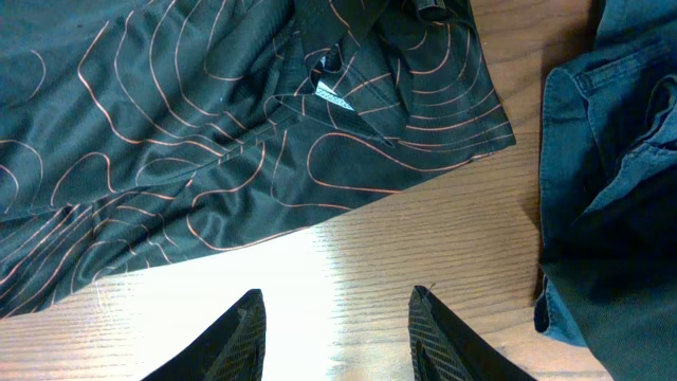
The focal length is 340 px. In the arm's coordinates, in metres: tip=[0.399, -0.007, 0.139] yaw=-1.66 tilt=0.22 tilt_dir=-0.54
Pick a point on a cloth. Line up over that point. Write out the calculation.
Cloth: at (607, 302)
Spot straight below the gripper: (315, 190)
Error right in the picture ≈ 0.166 m
Error up in the picture ≈ -0.051 m
Picture right, in the arm's axes = (cos(yaw), sin(yaw)) = (cos(-1.66), sin(-1.66)) = (-0.089, -0.996)
Picture up, in the arm's axes = (-sin(yaw), cos(yaw)) = (0.996, -0.089)
Move = error right × picture right + error up × picture up = 0.166 × (-0.089, -0.996) + (-0.051) × (0.996, -0.089) = (-0.066, -0.161) m
Goal = tip + move = (0.399, -0.007) + (-0.066, -0.161) = (0.333, -0.168) m
Length of the move = √((-0.066)² + (-0.161)²) = 0.174 m
Already lined up (within 0.02 m)? 0.174 ≥ 0.02, so no
